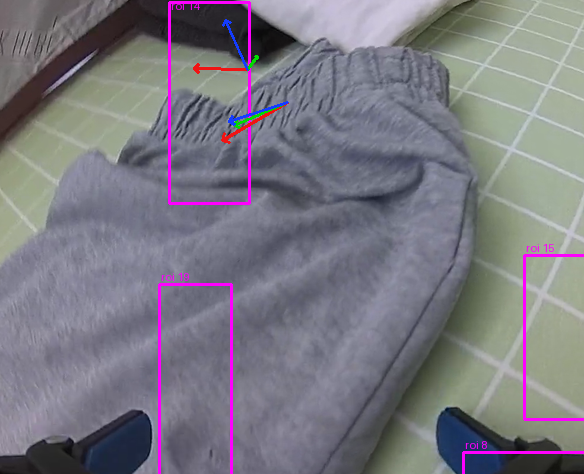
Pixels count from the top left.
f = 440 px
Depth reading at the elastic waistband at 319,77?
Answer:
9 inches
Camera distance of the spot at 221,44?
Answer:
14 inches
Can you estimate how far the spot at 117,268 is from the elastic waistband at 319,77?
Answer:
5 inches
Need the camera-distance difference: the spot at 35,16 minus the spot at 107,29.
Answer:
-3 inches
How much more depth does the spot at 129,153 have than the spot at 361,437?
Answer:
5 inches
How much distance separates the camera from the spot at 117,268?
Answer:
8 inches
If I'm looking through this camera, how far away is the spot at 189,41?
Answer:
15 inches
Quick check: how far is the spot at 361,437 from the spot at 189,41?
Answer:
15 inches
